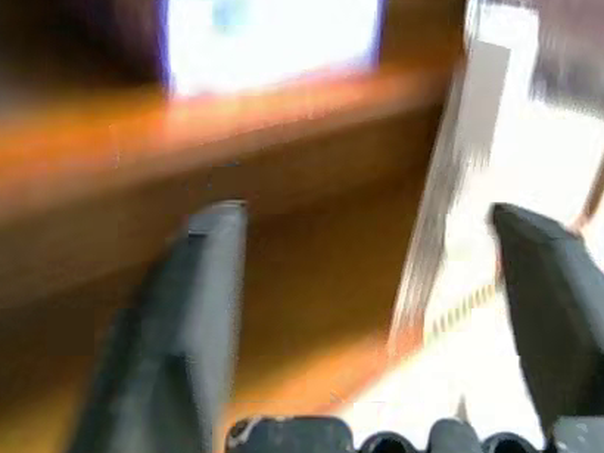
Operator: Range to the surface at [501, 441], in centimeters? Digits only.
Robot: 6.6
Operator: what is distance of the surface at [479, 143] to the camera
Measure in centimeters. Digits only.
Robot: 22.4
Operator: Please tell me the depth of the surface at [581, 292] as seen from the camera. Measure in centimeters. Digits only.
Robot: 8.4
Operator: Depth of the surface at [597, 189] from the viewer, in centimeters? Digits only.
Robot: 44.1
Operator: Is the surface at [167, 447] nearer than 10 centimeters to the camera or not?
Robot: yes
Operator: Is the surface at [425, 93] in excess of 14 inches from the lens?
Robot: no
